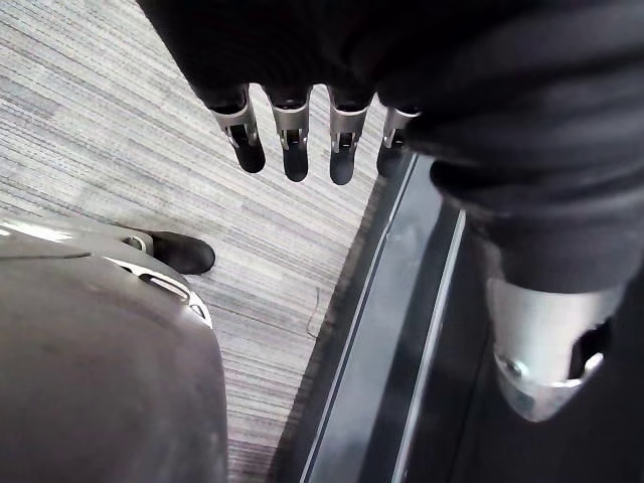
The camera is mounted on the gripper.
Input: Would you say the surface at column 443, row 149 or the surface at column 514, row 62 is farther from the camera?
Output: surface at column 443, row 149
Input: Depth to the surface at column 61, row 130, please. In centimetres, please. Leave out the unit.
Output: 47.8
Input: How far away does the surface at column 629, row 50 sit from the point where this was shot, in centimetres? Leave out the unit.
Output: 4.2
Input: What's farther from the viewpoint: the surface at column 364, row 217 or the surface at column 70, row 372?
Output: surface at column 364, row 217
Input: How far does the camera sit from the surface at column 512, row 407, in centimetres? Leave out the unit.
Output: 10.5
